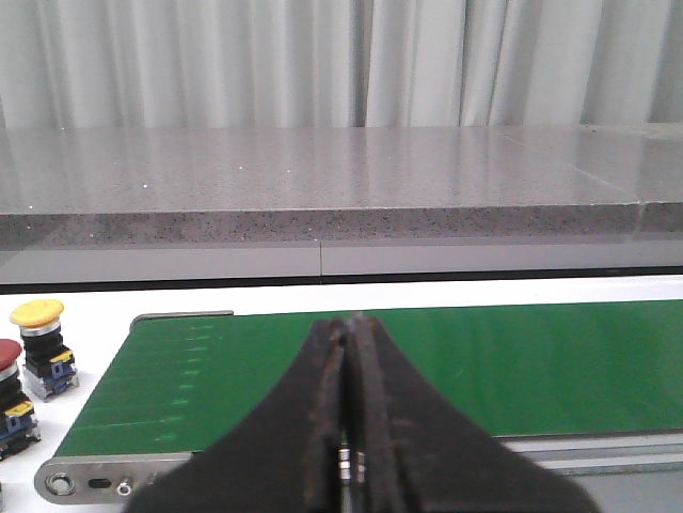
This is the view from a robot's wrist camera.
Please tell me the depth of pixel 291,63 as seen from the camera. around 105.0 centimeters
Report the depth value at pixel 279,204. around 61.3 centimeters
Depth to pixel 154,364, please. around 35.8 centimeters
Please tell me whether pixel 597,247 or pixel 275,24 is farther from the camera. pixel 275,24
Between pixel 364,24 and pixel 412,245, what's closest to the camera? pixel 412,245
